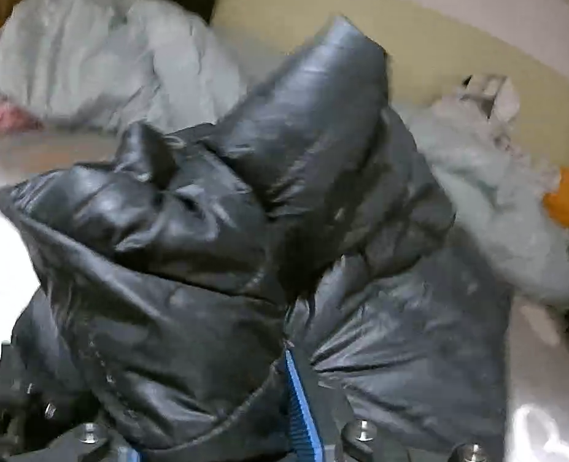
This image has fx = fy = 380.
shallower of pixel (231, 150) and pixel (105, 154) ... Pixel (231, 150)
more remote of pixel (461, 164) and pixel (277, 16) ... Pixel (277, 16)
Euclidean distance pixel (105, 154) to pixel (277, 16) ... 675 millimetres
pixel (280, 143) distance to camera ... 142 millimetres
